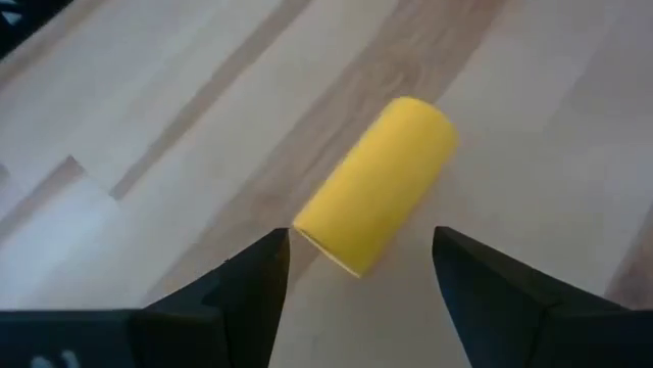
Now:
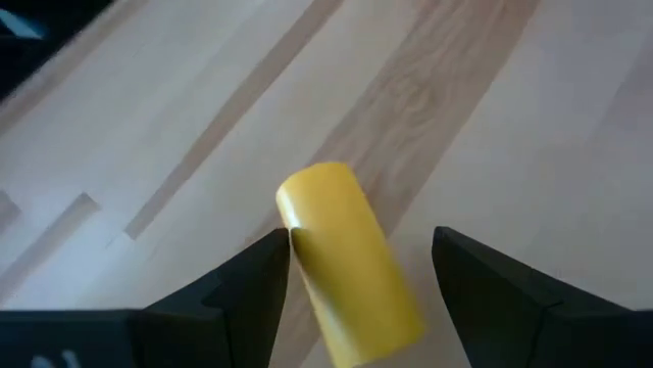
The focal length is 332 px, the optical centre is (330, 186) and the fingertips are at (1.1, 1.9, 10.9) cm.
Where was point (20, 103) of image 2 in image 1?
[11, 68]
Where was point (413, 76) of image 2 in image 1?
[390, 57]
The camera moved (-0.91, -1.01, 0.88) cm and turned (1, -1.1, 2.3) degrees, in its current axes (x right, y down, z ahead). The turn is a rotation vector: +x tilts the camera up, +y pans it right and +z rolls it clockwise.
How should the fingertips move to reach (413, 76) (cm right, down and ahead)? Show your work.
Same point in image 1: (390, 57)
Lens distortion: small
Without the rotation = (390, 57) rotated by (-1, 1.1, -2.3) degrees = (391, 61)
Parallax in x = 391 - 413 = -22 px
Pixels from centre = 391 - 330 = 61 px
Depth = (focal length * move right - pixels from centre * move ahead) / parallax = (332 * (-0.91) - 61 * 0.88) / (-22) = (-302.12 - 53.68) / (-22) = -355.8 / (-22) = 16.2 cm
Right of the camera = (x - centre x) * depth / focal length = (413 - 330) * 16.2 / 332 = 4.0 cm
Down from the camera = (y - centre y) * depth / focal length = (76 - 186) * 16.2 / 332 = -5.4 cm
From the fingertips = (right, down, depth) - fingertips = (4.0, -5.4, 16.2) - (1.1, 1.9, 10.9) = (2.9, -7.3, 5.3) cm
If I closed now, would that point be between the fingertips? no
